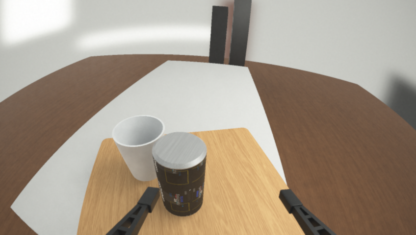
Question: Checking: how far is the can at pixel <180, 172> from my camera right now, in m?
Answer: approximately 0.178 m

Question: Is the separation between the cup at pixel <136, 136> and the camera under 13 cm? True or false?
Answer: false

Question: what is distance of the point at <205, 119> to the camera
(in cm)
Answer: approximately 48.9 cm

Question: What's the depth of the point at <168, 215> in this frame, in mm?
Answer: approximately 237 mm

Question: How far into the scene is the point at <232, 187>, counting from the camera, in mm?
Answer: approximately 293 mm

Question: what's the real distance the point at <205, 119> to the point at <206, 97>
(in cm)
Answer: approximately 14.6 cm

